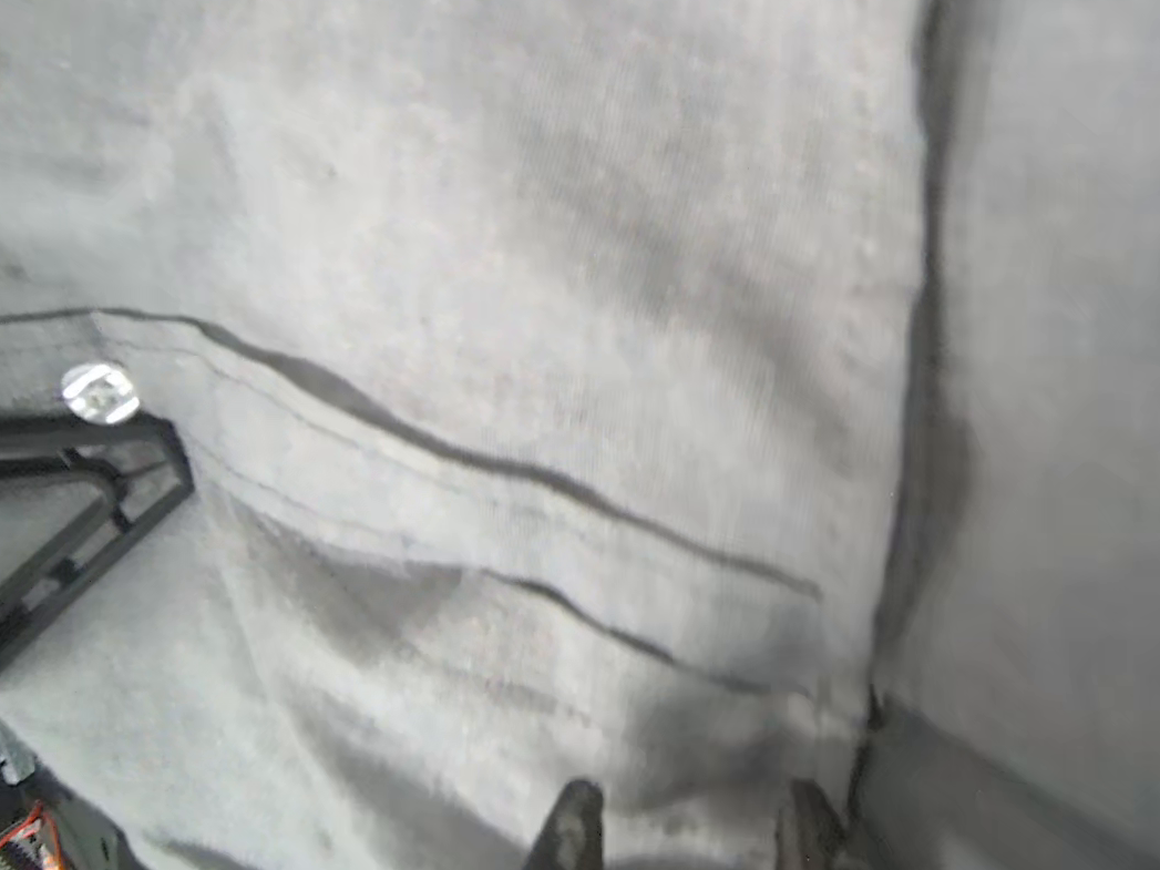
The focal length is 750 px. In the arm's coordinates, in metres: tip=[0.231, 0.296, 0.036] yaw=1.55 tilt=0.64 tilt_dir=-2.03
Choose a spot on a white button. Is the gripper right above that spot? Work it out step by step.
White button: at (99, 389)
Going straight down, the gripper lands at: (720, 758)
Offset right in the picture ≈ -0.120 m
Offset up in the picture ≈ 0.040 m
Picture right, in the arm's axes = (cos(yaw), sin(yaw)) = (cos(1.55), sin(1.55)) = (0.021, 1.000)
Picture up, in the arm's axes = (-sin(yaw), cos(yaw)) = (-1.000, 0.021)
Move = offset right · picture right + offset up · picture up = -0.120 · (0.021, 1.000) + 0.040 · (-1.000, 0.021) = (-0.043, -0.119) m
New position = tip + move = (0.231, 0.296) + (-0.043, -0.119) = (0.188, 0.177) m
Length of the move = √((-0.043)² + (-0.119)²) = 0.127 m
Lined up (within 0.02 m)? 0.127 ≥ 0.02, so no
